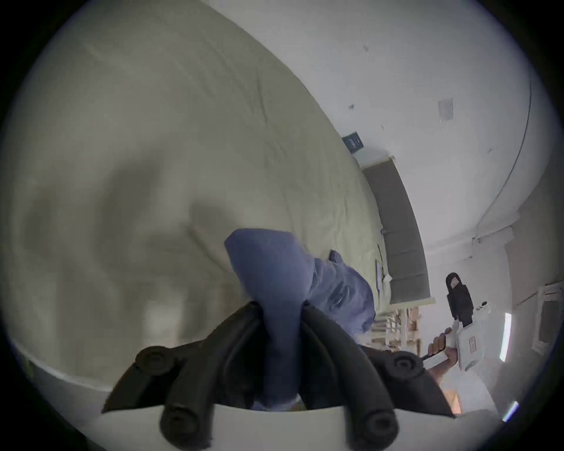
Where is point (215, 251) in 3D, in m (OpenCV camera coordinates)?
(-0.063, 0.024, 0.147)

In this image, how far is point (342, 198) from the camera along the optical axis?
525mm

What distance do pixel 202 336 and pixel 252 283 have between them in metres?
0.08

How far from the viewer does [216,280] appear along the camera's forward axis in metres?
0.14

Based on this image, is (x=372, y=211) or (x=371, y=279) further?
(x=372, y=211)

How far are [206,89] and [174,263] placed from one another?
231 mm

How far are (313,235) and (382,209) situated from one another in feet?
3.48

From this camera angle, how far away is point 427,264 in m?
0.78

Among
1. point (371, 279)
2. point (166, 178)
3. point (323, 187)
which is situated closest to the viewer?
point (166, 178)

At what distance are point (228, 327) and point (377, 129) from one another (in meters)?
1.45

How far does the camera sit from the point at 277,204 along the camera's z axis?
0.24 metres

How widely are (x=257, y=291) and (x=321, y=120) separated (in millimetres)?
787

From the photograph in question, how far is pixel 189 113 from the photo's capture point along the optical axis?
5.65 inches

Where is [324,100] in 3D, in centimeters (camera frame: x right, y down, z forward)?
(27.6, -82.4, 86.5)

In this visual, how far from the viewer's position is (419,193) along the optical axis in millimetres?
1464

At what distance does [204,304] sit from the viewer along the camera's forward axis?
0.12m

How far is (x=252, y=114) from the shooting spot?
238mm

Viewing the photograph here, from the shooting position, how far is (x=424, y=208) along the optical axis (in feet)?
4.54

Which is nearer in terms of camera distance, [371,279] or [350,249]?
[350,249]

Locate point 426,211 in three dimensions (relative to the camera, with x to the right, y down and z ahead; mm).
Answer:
(1565, -162, 1357)

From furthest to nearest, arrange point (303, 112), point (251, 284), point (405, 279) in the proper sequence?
point (405, 279)
point (303, 112)
point (251, 284)

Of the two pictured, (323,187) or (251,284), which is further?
(323,187)

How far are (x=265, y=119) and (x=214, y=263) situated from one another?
0.27 m
